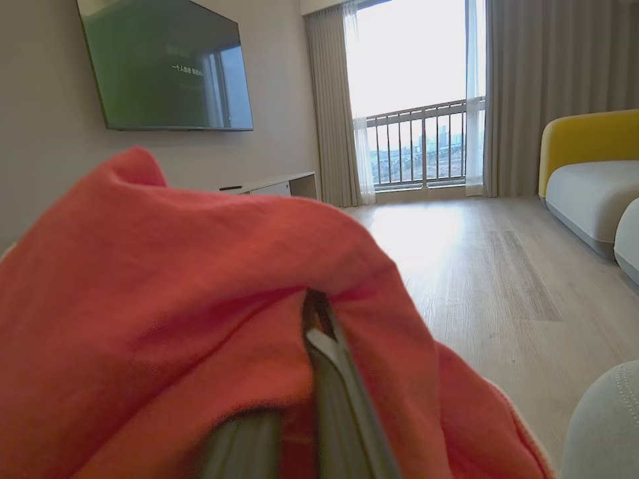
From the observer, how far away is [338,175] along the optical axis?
3694mm

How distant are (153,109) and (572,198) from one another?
7.431 feet

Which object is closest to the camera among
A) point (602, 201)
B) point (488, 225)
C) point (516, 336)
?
point (516, 336)

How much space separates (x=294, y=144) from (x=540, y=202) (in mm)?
2148

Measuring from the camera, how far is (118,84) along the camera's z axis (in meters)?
1.43

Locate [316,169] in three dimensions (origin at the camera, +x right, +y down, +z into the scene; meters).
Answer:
(-0.035, -0.777, 3.691)

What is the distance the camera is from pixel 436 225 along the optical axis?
2.50 metres

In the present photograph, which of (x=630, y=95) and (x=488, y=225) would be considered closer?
(x=488, y=225)

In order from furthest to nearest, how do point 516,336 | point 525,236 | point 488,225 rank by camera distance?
point 488,225 → point 525,236 → point 516,336

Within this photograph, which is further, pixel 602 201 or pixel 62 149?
pixel 602 201

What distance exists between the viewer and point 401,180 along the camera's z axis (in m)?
3.71

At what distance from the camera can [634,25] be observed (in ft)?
8.67

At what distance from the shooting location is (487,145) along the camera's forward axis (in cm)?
322.2

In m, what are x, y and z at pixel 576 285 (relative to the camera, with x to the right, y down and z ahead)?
(1.011, 0.183, 1.355)

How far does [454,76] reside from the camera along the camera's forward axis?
328.3 centimetres

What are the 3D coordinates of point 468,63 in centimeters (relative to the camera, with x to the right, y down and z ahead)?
(139.5, -165.4, 317.7)

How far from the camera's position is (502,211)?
267.1 cm

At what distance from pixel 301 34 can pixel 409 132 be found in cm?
150.8

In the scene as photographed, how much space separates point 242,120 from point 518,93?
8.128 ft

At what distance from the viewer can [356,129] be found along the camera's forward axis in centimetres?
353.4

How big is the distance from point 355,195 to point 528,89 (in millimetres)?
1808

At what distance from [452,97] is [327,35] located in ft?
4.59

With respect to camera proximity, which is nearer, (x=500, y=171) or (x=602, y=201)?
(x=602, y=201)
